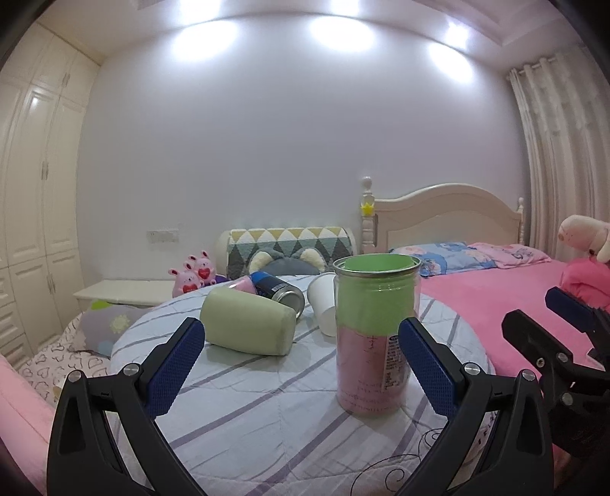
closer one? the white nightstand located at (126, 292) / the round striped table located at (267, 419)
round striped table
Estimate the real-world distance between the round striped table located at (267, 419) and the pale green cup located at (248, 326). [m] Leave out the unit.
0.111
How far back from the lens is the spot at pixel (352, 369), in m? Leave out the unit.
0.161
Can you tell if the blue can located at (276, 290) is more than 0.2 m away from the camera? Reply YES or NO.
YES
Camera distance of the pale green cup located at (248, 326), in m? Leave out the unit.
0.248
